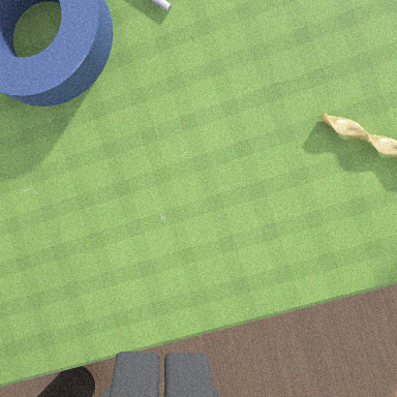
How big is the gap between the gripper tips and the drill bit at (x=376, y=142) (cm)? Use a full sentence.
The Euclidean distance from the gripper fingertips to the drill bit at (x=376, y=142) is 12.3 centimetres.
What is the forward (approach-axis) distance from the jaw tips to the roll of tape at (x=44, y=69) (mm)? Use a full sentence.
The roll of tape at (x=44, y=69) lies ahead of the gripper tips, along the gripper axis, by 100 millimetres.
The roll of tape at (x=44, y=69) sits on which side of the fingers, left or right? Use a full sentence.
In this image, the roll of tape at (x=44, y=69) sits on the gripper's left.
